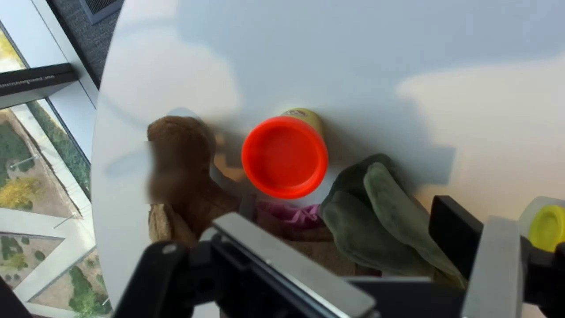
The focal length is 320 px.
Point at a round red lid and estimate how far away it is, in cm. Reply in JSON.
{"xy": [286, 155], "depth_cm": 19.5}
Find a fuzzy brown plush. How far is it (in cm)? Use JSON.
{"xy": [186, 163], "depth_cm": 22.3}
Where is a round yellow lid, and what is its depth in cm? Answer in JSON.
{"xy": [547, 227], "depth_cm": 20.7}
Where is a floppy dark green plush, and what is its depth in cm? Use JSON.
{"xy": [375, 211], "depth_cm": 17.7}
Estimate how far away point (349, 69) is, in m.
0.216
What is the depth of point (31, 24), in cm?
104.9
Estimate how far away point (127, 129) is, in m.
0.275
